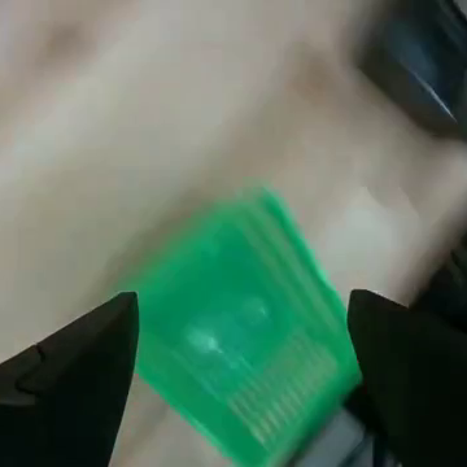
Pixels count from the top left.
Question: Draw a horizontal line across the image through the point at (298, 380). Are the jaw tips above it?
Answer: Yes.

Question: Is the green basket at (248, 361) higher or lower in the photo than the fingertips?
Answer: In the photo, the green basket at (248, 361) appears lower than the fingertips.

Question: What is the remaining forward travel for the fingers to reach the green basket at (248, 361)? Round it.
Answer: Still 17 cm.

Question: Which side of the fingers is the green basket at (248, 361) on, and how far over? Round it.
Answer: Looks like 2 cm to the right.

